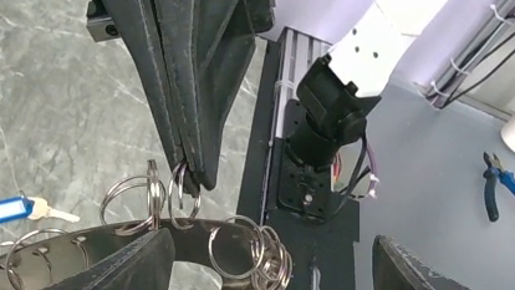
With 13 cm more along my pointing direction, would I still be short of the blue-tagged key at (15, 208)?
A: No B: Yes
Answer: B: Yes
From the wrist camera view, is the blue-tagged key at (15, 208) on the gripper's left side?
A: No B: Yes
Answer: B: Yes
